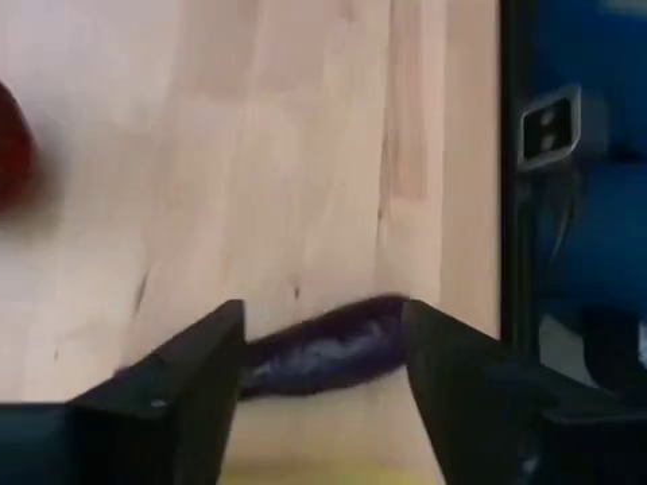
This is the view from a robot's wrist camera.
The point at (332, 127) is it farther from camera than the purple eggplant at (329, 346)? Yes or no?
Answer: Yes
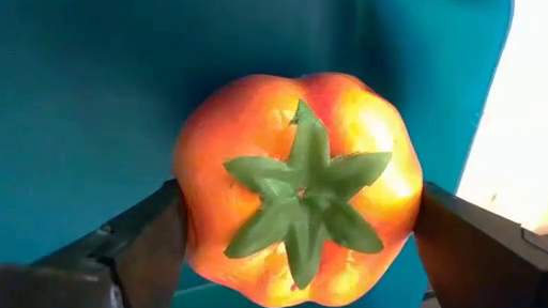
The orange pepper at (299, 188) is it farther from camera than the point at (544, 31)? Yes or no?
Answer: No
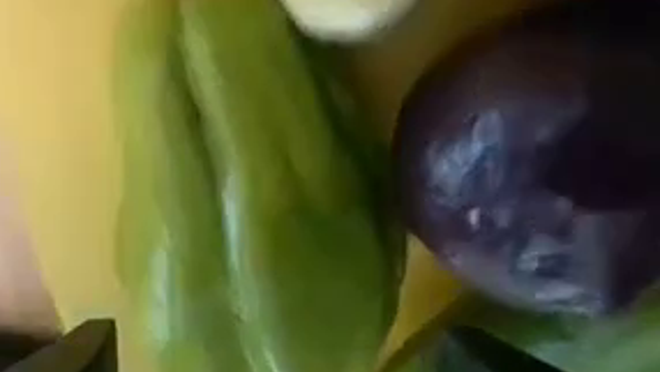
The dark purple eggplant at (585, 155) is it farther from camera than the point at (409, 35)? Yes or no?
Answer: No
